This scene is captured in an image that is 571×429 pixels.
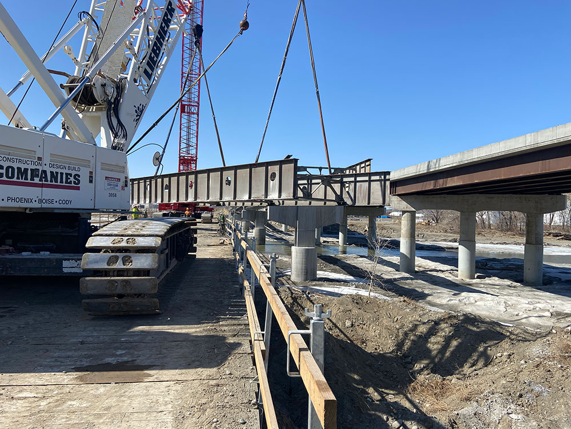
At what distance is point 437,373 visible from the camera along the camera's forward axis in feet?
25.9

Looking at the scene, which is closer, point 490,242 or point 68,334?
point 68,334

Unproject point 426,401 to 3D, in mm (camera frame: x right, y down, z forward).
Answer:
(2729, 3611, 6996)

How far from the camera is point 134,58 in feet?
39.6

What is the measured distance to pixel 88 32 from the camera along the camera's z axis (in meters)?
12.2

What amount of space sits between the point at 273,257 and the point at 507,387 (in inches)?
200

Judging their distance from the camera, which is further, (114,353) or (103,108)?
(103,108)

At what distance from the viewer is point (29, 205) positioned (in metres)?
6.96

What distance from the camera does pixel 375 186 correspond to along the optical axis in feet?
65.8

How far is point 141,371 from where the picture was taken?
4.92 m

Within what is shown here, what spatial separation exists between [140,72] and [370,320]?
11.1m

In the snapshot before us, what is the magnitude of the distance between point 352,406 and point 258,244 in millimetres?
24474

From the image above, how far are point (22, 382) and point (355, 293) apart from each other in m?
10.5

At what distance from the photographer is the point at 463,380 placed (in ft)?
24.6

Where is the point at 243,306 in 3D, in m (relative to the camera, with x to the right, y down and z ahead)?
(-0.94, 2.06, 8.08)

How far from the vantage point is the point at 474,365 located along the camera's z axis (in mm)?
7949

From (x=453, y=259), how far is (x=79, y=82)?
2453 centimetres

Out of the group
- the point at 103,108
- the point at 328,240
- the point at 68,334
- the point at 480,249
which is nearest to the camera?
the point at 68,334

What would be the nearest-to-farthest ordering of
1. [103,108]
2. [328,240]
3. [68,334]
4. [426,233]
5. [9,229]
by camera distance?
[68,334], [9,229], [103,108], [328,240], [426,233]

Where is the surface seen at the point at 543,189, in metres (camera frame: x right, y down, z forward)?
(11.16, -1.10, 15.68)

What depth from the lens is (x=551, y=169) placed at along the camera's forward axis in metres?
9.91

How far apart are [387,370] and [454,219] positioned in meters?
73.6

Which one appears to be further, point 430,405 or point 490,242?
point 490,242
